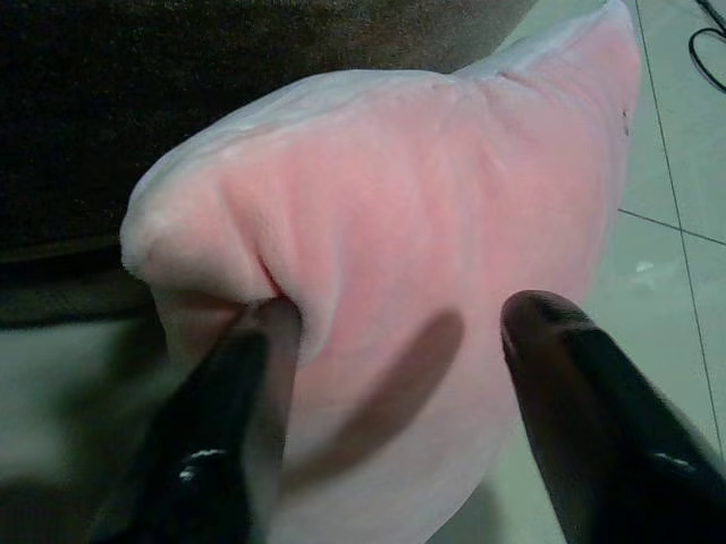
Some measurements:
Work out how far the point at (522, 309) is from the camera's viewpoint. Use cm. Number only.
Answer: 9.6
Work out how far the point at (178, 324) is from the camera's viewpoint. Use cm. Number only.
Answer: 10.3
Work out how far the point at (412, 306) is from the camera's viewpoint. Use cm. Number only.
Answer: 11.9
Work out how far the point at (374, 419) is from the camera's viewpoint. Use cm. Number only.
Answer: 13.1
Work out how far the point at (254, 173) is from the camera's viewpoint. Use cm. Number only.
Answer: 9.2
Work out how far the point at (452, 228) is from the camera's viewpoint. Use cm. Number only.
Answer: 12.2
